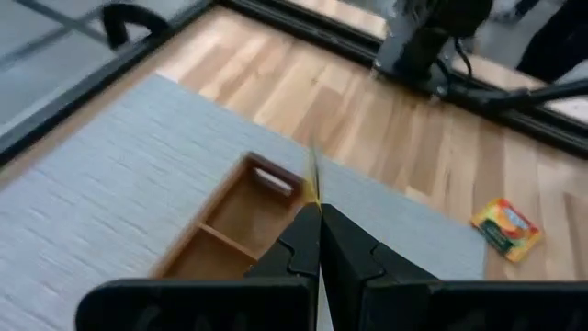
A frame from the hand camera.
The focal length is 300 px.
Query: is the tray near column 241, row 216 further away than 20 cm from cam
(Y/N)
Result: Y.
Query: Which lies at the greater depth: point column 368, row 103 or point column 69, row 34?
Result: My answer is point column 69, row 34.
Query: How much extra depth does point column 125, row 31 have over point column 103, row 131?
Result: Something like 9.2 cm.
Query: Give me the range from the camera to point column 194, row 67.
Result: Its depth is about 43.8 cm.
